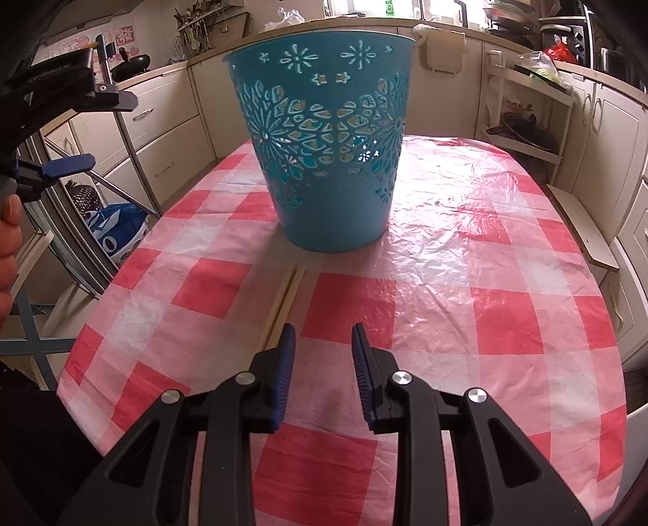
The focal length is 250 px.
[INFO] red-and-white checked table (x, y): (x=466, y=308)
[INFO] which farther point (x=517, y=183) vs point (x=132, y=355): Point (x=517, y=183)
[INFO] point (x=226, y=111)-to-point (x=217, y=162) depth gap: 29.5 cm
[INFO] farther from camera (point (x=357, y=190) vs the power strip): No power strip in this image
